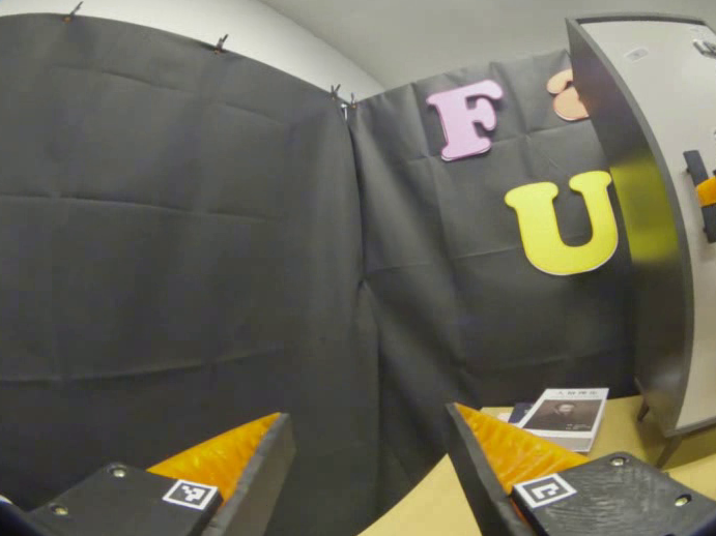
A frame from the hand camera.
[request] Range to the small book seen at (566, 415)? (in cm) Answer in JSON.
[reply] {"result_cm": 56.7}
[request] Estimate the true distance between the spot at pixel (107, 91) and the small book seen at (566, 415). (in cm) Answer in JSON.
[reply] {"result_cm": 143.1}
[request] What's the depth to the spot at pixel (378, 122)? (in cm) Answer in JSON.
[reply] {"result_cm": 127.5}
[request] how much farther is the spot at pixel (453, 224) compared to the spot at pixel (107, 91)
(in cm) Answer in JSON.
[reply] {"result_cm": 54.6}
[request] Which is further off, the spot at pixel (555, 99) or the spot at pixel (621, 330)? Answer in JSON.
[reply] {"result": "spot at pixel (555, 99)"}
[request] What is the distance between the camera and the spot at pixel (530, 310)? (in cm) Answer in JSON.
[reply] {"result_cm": 94.8}
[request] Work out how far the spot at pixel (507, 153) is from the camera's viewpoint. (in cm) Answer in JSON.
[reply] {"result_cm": 101.9}
